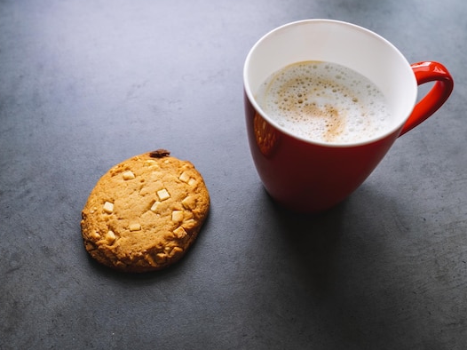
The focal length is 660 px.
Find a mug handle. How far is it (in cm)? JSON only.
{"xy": [432, 95], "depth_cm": 35.8}
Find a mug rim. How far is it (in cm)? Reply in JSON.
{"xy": [307, 139], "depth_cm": 32.0}
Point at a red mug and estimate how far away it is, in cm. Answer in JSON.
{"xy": [320, 160], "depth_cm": 32.8}
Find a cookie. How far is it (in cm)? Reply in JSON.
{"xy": [145, 212], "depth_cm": 38.6}
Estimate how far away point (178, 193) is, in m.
0.395
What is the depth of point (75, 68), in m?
0.471
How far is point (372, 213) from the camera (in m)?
0.410
